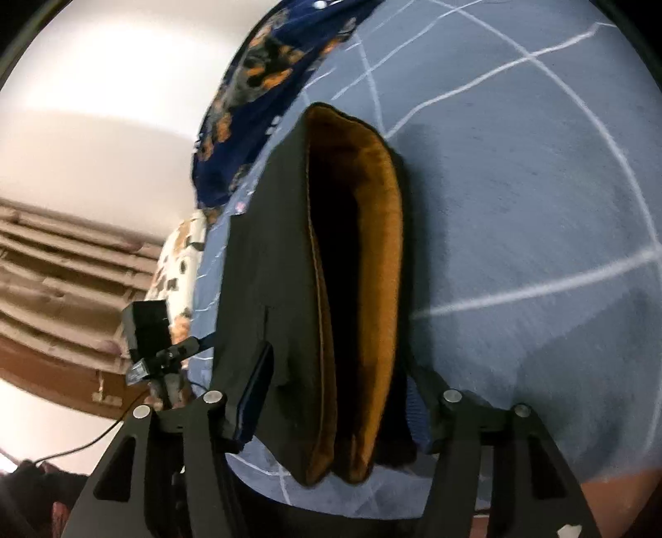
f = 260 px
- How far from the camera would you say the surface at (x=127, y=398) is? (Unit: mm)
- Its depth is about 912 millimetres.
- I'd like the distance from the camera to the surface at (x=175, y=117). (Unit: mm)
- The depth is 537 millimetres.
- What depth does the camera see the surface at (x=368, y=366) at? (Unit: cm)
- It's about 10.3 centimetres away.
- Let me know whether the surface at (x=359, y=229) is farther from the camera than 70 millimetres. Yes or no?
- Yes.
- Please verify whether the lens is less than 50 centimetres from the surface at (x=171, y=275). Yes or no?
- No.
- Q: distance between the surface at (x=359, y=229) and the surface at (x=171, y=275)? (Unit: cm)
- Somewhere around 95.3 centimetres.
